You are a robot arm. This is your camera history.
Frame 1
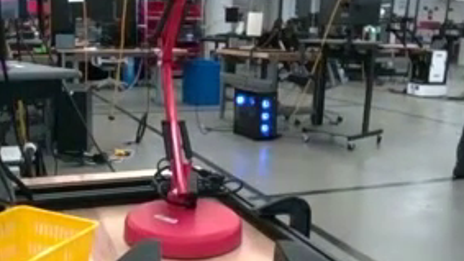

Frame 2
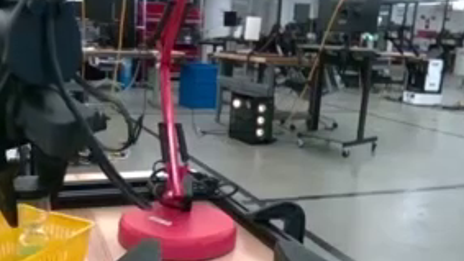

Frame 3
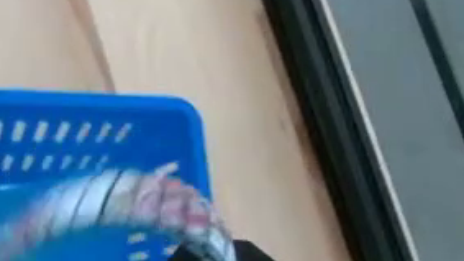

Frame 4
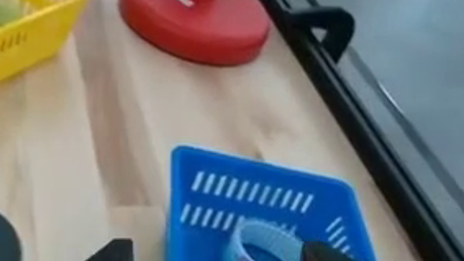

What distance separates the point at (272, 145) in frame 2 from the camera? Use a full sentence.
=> The point at (272, 145) in frame 2 is at a depth of 5.2 metres.
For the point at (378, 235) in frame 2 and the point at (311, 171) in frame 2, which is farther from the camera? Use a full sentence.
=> As for the point at (378, 235) in frame 2 and the point at (311, 171) in frame 2, the farther away is the point at (311, 171) in frame 2.
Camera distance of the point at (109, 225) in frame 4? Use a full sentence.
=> In camera coordinates, the point at (109, 225) in frame 4 has a depth of 0.3 metres.
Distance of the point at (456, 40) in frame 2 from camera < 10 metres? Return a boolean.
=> true
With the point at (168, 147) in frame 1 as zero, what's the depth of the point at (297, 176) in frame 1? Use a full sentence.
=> The point at (297, 176) in frame 1 sits deeper in the scene than the point at (168, 147) in frame 1, by 3.4 metres.
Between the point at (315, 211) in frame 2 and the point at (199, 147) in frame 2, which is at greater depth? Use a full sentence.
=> Comparing the point at (199, 147) in frame 2 and the point at (315, 211) in frame 2, the more distant object is the point at (199, 147) in frame 2.
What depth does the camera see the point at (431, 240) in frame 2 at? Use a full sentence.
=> The camera sees the point at (431, 240) in frame 2 at a depth of 3.1 metres.
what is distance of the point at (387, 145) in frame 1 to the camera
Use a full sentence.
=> The estimated depth of the point at (387, 145) in frame 1 from the camera is 5.1 metres.
